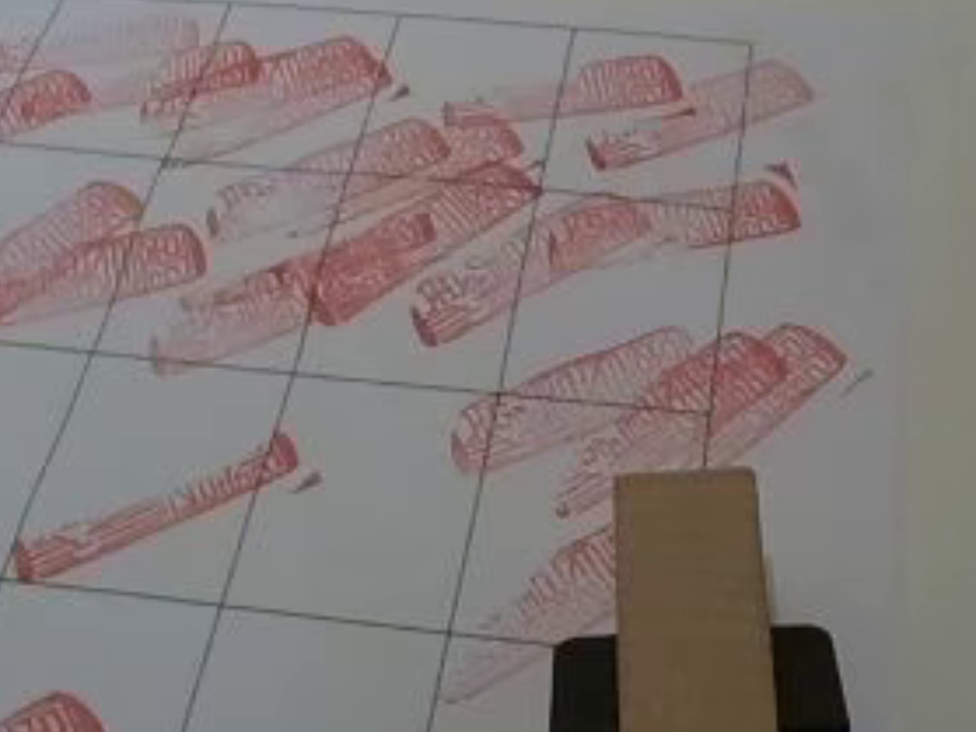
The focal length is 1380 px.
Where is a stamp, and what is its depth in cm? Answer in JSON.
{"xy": [89, 537], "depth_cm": 20.3}
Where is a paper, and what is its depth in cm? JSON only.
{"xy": [96, 411], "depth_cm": 21.4}
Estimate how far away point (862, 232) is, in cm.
23.3
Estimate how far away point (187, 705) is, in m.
0.19
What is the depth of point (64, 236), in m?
0.23
